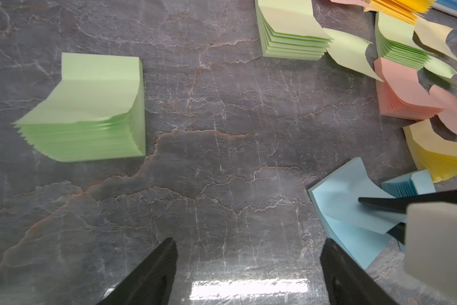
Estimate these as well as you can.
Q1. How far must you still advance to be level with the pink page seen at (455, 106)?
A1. 23 cm

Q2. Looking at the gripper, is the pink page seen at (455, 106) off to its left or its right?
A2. Right

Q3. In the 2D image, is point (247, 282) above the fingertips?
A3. No

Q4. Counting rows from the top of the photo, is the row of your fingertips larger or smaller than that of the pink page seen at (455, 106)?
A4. Larger

